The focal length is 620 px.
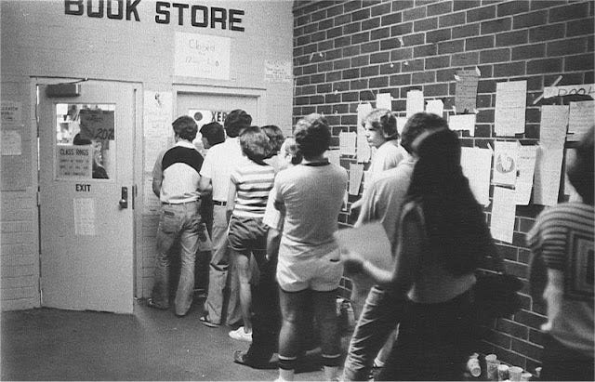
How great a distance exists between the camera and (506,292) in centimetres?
265

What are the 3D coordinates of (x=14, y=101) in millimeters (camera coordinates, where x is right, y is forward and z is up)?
(-2369, 5207, 747)

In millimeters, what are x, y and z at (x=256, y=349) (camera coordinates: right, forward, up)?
(-271, 4082, -1043)

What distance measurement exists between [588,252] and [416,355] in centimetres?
73

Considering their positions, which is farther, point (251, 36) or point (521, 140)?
point (251, 36)

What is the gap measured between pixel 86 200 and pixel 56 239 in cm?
43

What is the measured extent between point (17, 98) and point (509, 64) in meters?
3.91

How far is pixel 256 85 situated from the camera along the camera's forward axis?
20.4 feet

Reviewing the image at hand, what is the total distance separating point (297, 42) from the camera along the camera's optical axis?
630 cm

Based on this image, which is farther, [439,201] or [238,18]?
[238,18]

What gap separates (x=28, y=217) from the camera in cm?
529

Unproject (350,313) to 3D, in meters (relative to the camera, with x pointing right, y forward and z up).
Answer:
(0.39, 4.66, -0.92)

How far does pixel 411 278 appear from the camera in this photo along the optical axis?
2.35 metres

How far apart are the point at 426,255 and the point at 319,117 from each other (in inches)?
46.6

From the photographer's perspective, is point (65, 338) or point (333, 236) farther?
point (65, 338)

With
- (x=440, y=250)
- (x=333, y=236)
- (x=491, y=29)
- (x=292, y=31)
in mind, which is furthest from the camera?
(x=292, y=31)

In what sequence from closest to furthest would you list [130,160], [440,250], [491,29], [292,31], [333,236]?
[440,250], [333,236], [491,29], [130,160], [292,31]

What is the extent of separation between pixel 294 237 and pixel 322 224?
6.6 inches

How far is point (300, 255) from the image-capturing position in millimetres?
3260

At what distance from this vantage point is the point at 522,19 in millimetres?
3748

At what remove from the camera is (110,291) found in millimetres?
5168

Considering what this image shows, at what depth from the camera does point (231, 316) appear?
4.92 meters

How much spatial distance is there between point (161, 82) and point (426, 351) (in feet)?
13.6
